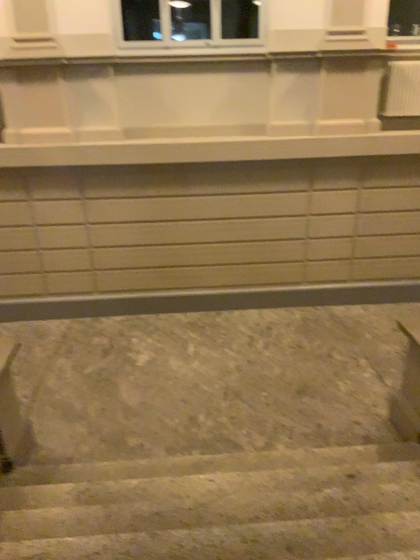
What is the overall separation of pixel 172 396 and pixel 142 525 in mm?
1895

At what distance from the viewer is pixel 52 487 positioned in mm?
3189

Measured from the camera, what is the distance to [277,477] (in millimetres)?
3217

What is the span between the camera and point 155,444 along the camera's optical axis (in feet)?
12.8

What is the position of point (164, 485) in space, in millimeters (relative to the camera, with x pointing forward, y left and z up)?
(3215, 312, -1469)

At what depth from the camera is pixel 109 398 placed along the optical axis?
4.56m

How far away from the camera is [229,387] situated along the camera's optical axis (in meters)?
4.70

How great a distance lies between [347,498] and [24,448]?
244 cm

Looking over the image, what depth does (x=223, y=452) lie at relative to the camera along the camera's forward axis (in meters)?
3.71

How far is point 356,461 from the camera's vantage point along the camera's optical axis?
11.4 feet

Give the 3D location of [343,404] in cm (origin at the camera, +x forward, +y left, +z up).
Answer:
(438, -127, -124)

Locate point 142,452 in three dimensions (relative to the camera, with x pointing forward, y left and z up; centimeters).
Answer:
(376, 54, -145)

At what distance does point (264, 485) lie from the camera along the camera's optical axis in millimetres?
3080

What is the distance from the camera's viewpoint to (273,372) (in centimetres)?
492
